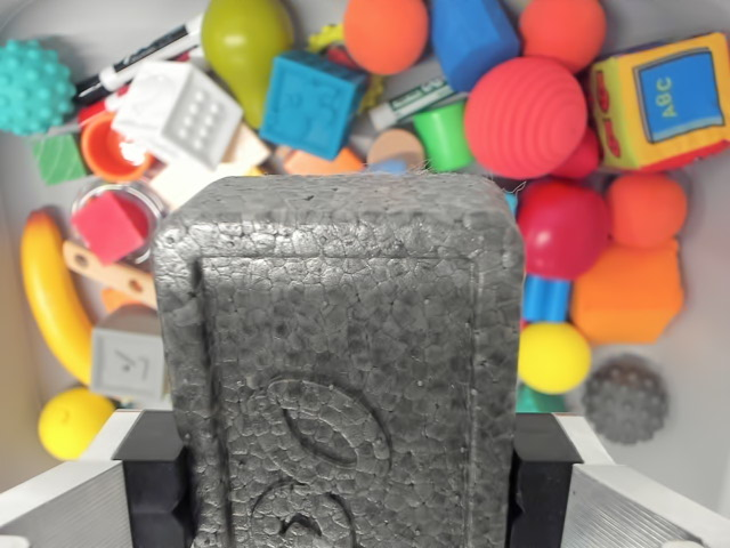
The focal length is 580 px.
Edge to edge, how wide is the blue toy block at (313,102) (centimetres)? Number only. 5.8
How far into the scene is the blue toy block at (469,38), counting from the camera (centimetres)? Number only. 38.8
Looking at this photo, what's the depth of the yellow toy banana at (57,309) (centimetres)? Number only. 48.4
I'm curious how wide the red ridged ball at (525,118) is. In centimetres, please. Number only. 7.9
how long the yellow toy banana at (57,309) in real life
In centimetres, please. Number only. 14.5
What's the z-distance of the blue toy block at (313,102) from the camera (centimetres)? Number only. 38.6
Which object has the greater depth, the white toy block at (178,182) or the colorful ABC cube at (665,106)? white toy block
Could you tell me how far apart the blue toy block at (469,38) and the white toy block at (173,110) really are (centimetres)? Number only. 20.4
